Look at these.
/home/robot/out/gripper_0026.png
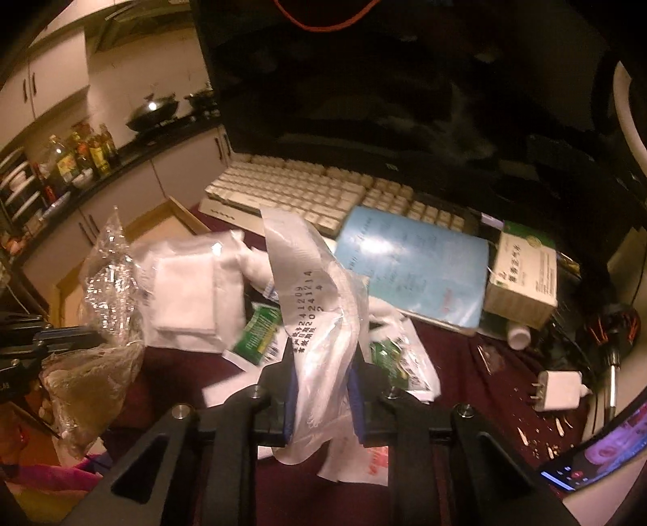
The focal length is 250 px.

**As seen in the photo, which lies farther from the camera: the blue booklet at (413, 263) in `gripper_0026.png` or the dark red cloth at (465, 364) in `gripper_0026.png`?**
The blue booklet sits farther back.

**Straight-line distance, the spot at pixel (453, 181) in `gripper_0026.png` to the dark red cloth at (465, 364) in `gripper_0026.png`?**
The distance is about 8.9 inches.

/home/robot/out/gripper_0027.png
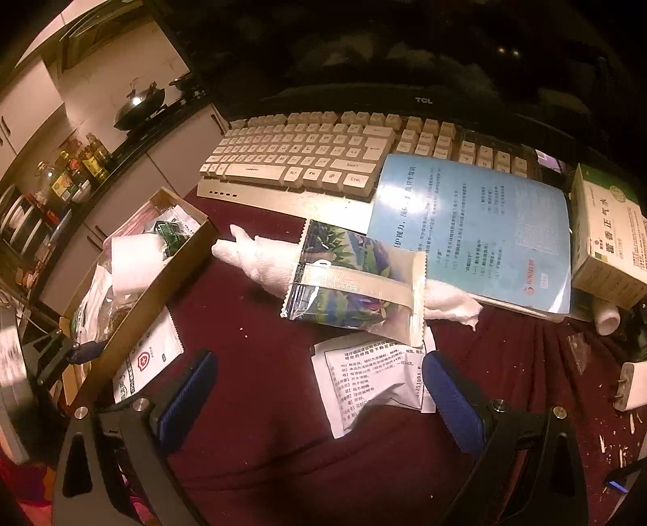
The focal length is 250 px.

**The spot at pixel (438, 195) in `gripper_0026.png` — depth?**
12.0 inches from the camera.

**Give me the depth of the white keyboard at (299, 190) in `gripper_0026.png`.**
14.2 inches.

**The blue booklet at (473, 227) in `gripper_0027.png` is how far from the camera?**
About 6.3 inches from the camera.

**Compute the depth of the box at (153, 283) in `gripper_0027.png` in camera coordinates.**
Approximately 8.1 inches.

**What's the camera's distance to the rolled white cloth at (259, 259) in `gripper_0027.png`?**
Approximately 6.4 inches.

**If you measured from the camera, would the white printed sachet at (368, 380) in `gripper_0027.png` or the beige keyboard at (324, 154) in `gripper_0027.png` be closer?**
That would be the white printed sachet.

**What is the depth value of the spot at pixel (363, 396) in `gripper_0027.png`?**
The depth is 4.9 inches.

